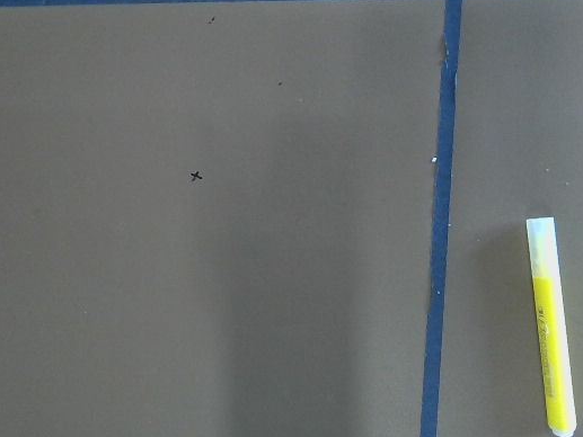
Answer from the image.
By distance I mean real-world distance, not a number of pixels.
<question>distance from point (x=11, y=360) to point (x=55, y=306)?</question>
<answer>around 56 mm</answer>
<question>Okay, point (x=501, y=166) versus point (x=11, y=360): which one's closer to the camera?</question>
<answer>point (x=501, y=166)</answer>
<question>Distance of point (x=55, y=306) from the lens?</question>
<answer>around 384 mm</answer>
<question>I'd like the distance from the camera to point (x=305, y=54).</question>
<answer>around 345 mm</answer>
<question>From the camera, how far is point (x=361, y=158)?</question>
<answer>around 339 mm</answer>
